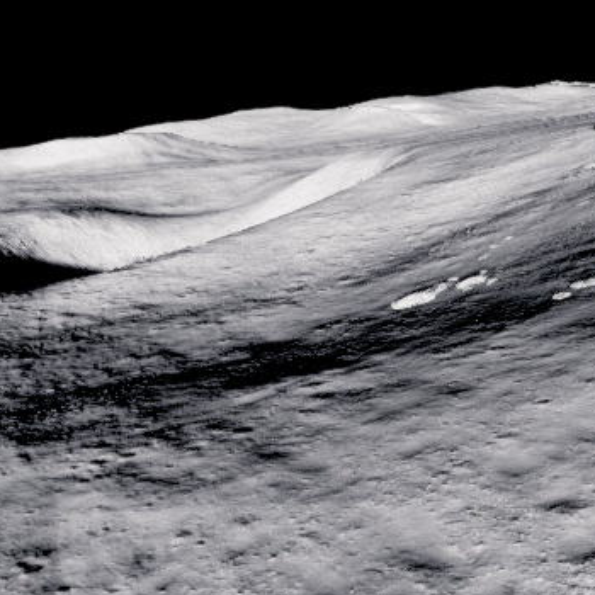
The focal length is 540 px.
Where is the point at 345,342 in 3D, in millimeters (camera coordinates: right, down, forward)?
(1914, 1880, 21462)

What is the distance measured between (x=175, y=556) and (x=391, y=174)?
57985mm

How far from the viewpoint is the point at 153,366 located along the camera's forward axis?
86.8ft

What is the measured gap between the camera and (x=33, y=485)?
15442 millimetres

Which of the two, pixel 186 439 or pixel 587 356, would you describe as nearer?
pixel 587 356

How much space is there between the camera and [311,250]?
46.7m

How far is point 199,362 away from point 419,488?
55.1 ft

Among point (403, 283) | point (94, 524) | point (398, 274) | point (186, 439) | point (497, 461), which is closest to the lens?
point (497, 461)

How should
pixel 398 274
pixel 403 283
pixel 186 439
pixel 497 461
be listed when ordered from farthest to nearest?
pixel 398 274
pixel 403 283
pixel 186 439
pixel 497 461

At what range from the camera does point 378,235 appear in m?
44.6

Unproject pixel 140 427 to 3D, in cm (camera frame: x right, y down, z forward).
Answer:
(-534, 448, 1802)

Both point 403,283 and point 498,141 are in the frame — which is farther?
point 498,141

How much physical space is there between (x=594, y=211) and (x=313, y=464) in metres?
23.4

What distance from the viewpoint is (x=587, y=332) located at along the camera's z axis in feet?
45.8

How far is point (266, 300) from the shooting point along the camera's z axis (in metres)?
37.1

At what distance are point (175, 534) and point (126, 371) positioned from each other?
54.3 feet

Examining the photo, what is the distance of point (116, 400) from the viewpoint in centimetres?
2175

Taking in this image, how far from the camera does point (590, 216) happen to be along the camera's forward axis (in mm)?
27809

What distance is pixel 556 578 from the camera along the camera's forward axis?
7188 millimetres

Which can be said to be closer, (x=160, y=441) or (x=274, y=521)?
(x=274, y=521)

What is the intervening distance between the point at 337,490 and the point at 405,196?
44.8m

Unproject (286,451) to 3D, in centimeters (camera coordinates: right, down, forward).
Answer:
(-28, 389, 1322)

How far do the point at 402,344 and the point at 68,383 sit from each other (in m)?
16.7
